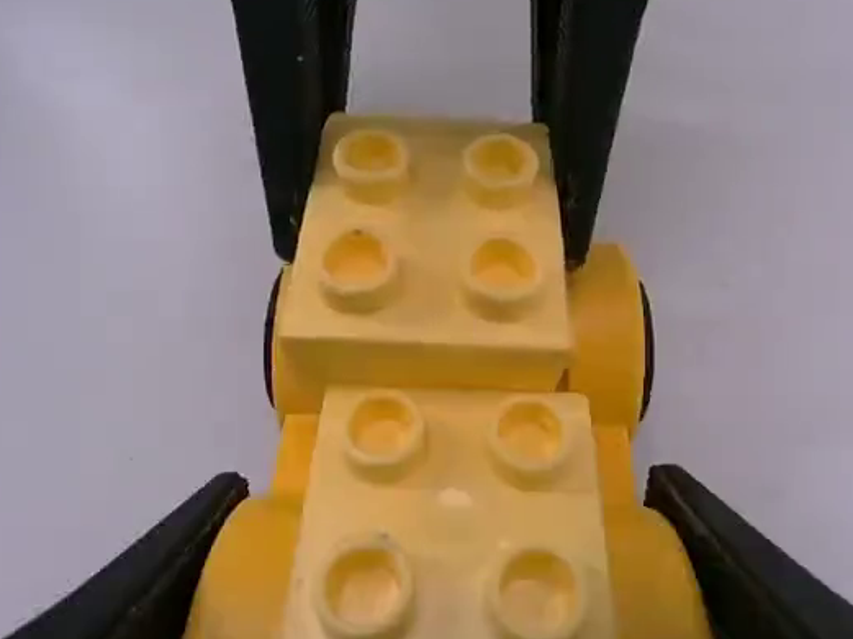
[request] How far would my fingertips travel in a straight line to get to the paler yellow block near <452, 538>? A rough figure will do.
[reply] 0.03m in a straight line.
